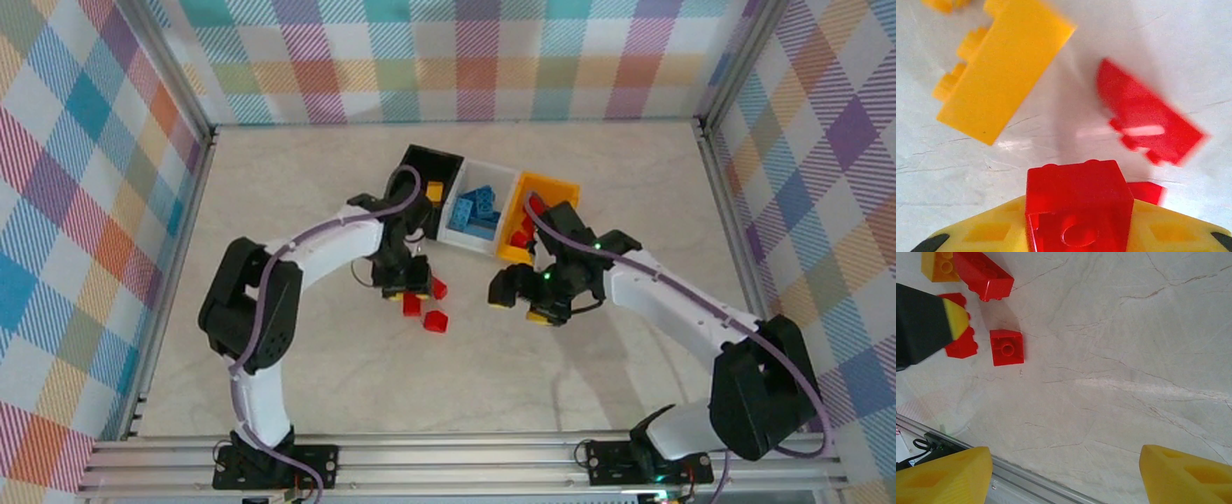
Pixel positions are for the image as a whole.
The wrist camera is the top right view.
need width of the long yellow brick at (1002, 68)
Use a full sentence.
The real-world width of the long yellow brick at (1002, 68) is close to 2.3 centimetres.
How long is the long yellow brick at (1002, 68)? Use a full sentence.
In the real world, the longest dimension of the long yellow brick at (1002, 68) is about 4.6 centimetres.
